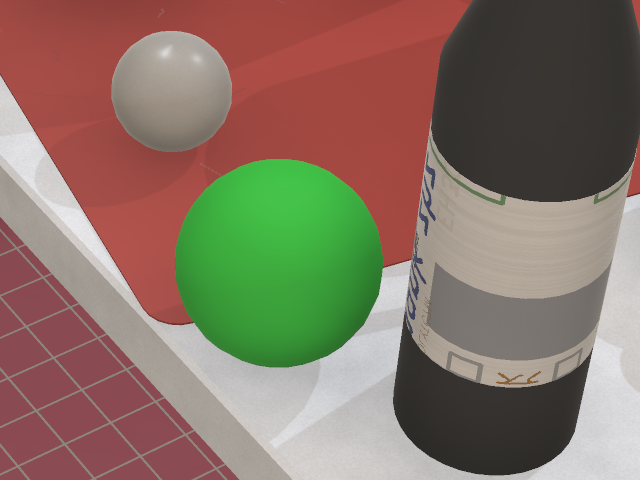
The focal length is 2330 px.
Query: Work out how far the point at 494,297 is from the camera's viewpoint. Measure in cm. Reply in plain English.
Result: The depth is 68.0 centimetres.
Query: Is the point at 399,419 in excess of 100 centimetres from the lens?
Result: Nope
Query: How far away from the viewer does the ball at 278,263 sit (cm)? Reply in plain English.
Result: The depth is 71.2 centimetres.
Query: Between the point at 223,73 and the point at 613,143, which is at greater depth? Reply in plain English.
Result: The point at 223,73, by depth.
Query: Along the viewing direction, how far away is the point at 86,185 (cm)? Reply in plain English.
Result: About 81.6 centimetres from the camera.
Query: Find the depth of the point at 569,152. Measure in cm. Reply in plain English.
Result: Looks like 64.2 centimetres.
Query: What depth does the camera see the point at 142,108 at (cm)? Reply in plain English.
Result: The point at 142,108 sits about 80.6 centimetres away.
